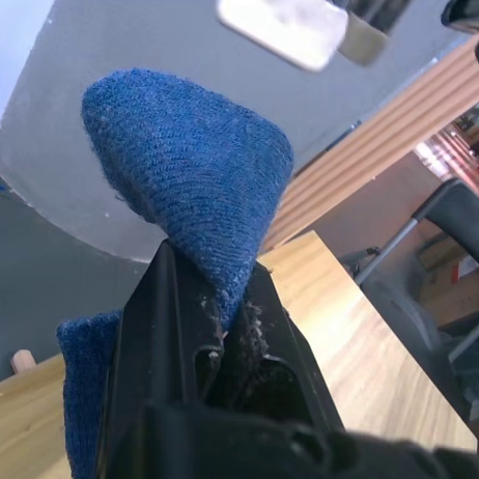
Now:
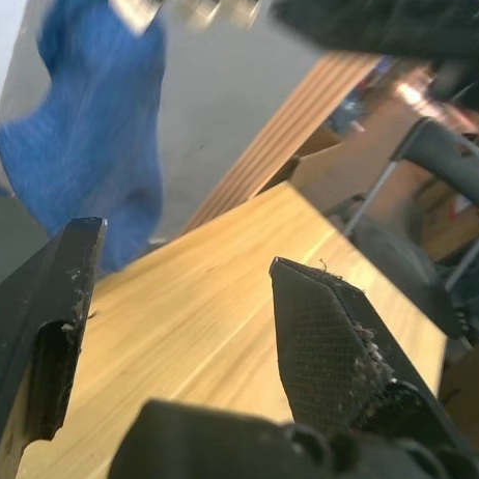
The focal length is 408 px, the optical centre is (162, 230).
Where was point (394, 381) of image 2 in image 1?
on the gripper
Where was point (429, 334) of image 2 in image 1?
[464, 436]
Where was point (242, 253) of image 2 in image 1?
hidden
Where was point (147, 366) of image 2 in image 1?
hidden
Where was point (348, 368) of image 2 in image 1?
on the gripper
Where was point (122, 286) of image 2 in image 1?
hidden
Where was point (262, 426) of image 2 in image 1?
on the gripper
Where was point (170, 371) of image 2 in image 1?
hidden
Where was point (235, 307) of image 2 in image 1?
hidden
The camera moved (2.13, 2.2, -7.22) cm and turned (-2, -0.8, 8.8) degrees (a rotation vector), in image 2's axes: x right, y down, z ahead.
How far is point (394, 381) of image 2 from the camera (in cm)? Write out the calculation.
Same point in image 1: it moves with the camera, so can't triangulate
Depth by eye ≈ 6.0 cm
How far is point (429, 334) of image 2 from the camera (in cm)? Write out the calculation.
Same point in image 1: (464, 436)
Lens distortion: too large to triangulate
Depth by eye ≈ 49.6 cm
